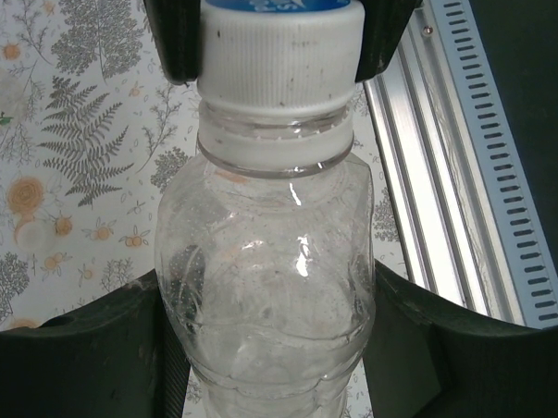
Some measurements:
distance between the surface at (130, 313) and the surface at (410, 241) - 0.314 m.
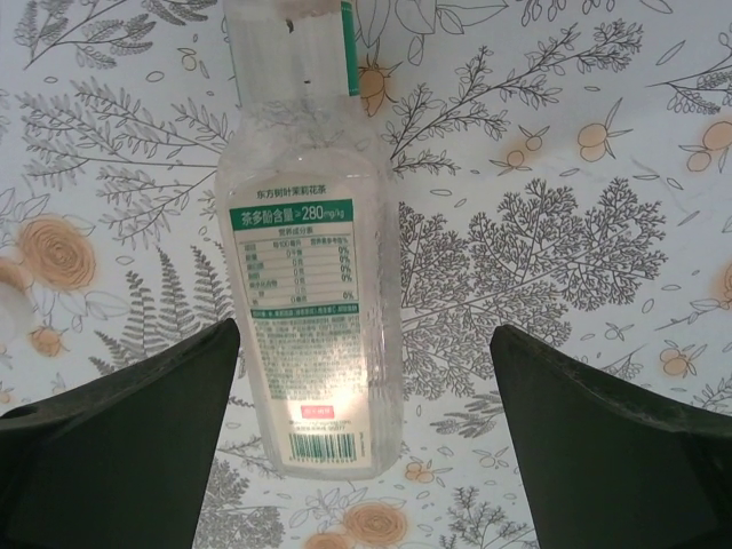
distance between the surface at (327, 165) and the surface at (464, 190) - 0.073 m.
